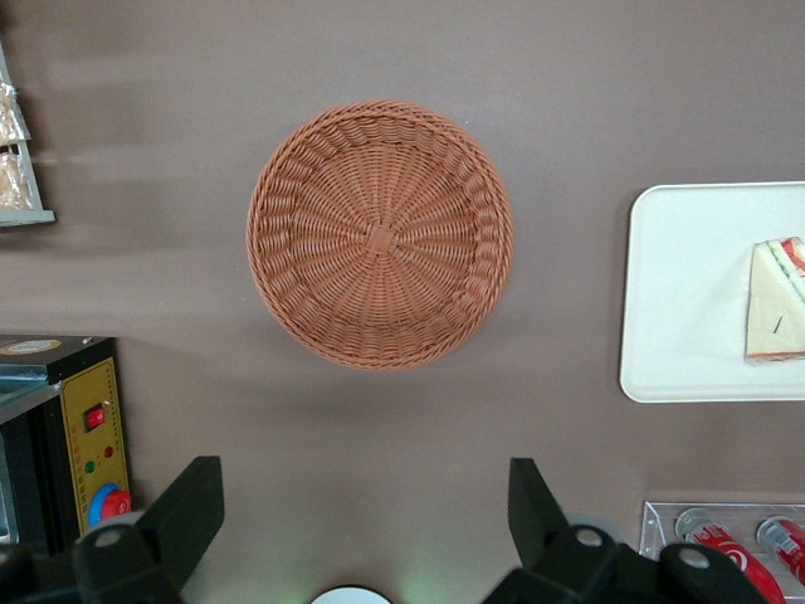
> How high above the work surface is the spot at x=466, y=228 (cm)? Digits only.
1.5
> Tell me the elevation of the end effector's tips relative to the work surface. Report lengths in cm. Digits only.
44.3
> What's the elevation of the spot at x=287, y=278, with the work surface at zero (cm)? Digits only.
2.8
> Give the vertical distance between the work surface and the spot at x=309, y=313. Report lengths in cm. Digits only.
2.9
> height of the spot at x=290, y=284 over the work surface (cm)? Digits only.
2.8
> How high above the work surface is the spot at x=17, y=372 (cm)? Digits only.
12.6
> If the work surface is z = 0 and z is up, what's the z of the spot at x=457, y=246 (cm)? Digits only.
1.5
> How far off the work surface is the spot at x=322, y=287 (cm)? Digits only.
1.6
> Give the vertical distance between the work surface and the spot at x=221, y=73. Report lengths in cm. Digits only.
0.0
